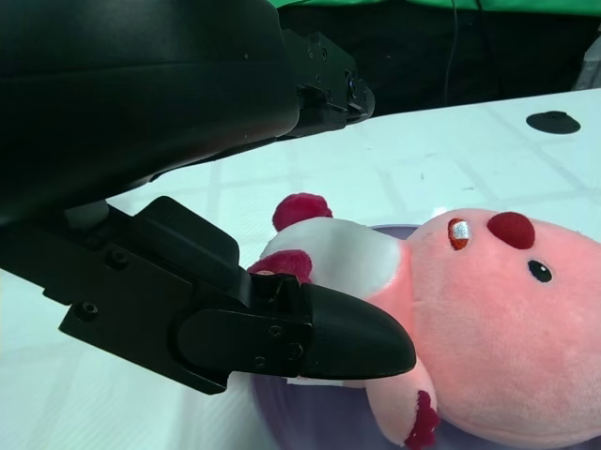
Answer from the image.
What is the true 3D distance from the point at <509, 131> to the point at <259, 192>? In millimeters, please.
About 317 mm.
Camera-to-point at <509, 131> range? In millimeters, please.
About 456 mm.
Work out whether the point at <527, 196> or the point at <30, 421> is the more distant one.
The point at <527, 196>.
